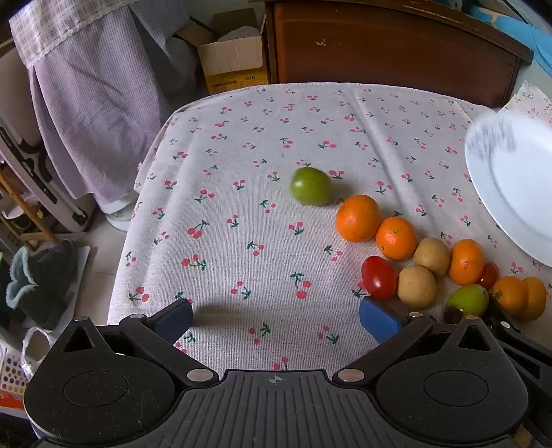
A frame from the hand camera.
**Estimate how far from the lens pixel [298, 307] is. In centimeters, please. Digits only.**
15.1

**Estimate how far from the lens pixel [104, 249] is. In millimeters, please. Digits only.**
588

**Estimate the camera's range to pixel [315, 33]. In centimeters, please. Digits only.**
26.4

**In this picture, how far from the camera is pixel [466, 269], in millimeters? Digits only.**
133

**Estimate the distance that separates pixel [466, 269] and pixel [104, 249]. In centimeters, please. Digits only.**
74.7

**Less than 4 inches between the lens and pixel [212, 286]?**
no

